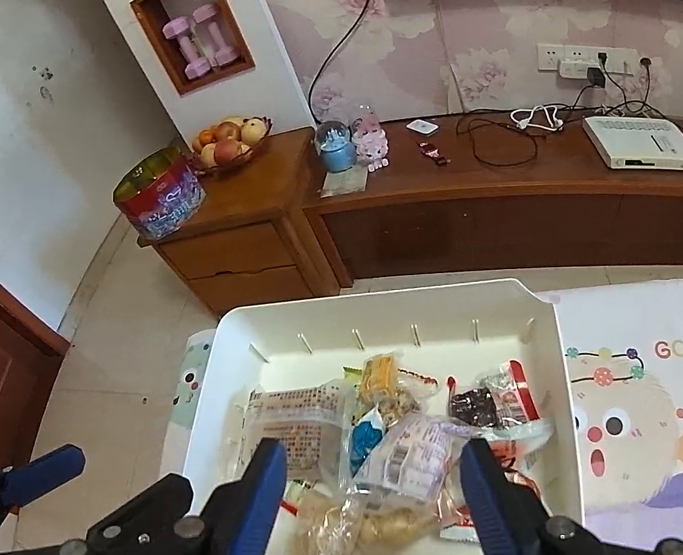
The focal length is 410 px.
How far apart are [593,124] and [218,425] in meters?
1.209

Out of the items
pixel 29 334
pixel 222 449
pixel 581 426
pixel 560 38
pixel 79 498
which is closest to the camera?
pixel 581 426

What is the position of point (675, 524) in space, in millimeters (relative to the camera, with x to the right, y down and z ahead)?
(283, 197, 212)

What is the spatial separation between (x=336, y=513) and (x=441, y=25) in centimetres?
122.0

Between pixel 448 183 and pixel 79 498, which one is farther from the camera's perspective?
pixel 79 498

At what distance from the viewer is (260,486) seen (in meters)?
0.089

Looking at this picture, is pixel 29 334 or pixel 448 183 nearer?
pixel 448 183

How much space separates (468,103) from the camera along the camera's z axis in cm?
120.4

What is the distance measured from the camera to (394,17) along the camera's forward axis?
3.354 ft

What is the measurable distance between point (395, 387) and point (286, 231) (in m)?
0.750

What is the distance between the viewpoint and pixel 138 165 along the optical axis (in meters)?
1.117

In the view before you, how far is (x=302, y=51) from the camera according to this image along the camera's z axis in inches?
45.29

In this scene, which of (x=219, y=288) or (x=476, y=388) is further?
(x=219, y=288)

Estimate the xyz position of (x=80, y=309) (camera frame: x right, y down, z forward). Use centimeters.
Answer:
(-139.7, 11.4, 187.3)

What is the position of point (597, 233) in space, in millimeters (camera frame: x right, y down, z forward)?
(732, -154, 1023)

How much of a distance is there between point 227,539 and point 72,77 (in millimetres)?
2622

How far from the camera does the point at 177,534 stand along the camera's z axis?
0.067 metres

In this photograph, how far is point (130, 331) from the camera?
5.383 ft

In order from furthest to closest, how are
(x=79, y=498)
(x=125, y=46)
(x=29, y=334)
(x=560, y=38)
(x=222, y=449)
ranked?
(x=125, y=46)
(x=29, y=334)
(x=79, y=498)
(x=560, y=38)
(x=222, y=449)

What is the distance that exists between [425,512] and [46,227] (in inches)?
86.65

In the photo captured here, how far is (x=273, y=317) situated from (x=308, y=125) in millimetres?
988

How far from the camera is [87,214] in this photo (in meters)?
1.990

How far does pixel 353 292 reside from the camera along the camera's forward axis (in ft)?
4.500
